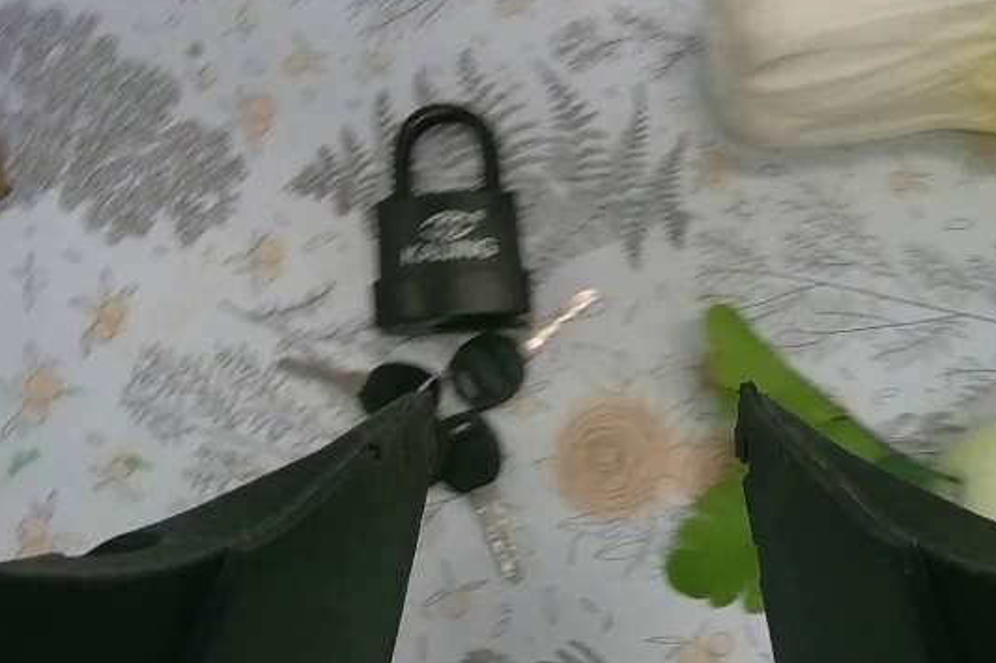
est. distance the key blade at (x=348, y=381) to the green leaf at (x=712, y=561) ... 0.150 m
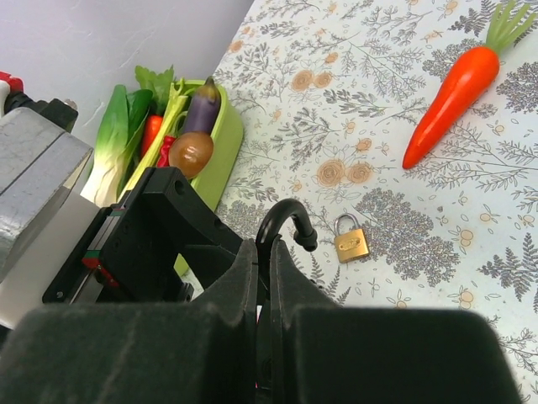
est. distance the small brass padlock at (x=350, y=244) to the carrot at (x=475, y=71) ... 0.223 m
